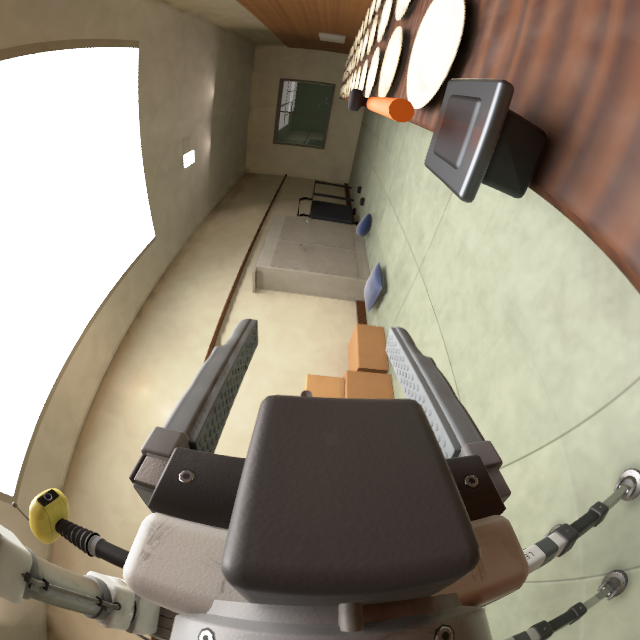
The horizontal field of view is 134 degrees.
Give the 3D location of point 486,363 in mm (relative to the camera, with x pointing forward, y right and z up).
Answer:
(1180, 831, -217)

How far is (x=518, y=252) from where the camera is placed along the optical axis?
1.003 metres

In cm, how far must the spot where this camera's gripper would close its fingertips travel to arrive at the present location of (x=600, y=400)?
97.3

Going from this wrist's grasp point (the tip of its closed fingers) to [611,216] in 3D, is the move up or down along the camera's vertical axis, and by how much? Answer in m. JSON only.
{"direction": "up", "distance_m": 0.069}

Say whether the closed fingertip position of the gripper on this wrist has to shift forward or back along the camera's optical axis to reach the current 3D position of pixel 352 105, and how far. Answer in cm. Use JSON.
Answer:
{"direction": "forward", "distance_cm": 8.3}

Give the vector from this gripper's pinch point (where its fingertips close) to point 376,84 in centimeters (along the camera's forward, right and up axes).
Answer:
(61.9, 22.2, 94.6)

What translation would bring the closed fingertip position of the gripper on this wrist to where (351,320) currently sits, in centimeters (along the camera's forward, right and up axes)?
(358.3, 43.2, 0.3)

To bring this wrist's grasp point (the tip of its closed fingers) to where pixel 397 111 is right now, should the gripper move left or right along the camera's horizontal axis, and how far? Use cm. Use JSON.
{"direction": "right", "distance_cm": 5.5}

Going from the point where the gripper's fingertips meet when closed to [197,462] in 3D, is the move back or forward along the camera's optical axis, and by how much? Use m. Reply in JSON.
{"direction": "back", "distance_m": 0.114}

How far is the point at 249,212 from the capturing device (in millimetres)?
5544

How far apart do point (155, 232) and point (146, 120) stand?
5.399 feet

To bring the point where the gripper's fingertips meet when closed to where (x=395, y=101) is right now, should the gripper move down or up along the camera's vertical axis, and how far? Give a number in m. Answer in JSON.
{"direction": "up", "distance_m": 0.169}

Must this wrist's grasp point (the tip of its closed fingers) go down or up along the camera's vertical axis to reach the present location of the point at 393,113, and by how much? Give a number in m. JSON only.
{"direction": "up", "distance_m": 0.162}

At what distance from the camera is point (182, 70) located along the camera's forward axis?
8.047ft

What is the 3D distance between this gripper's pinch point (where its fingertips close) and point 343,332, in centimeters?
342.8

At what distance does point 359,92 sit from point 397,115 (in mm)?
142

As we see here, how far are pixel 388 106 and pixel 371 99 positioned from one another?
0.372ft

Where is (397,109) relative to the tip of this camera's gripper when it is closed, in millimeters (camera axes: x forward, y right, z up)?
(-15, 55, 164)

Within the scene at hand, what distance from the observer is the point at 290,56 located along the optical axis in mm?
4831

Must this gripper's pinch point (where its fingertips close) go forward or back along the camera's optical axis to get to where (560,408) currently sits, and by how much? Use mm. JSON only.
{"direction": "forward", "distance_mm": 505}
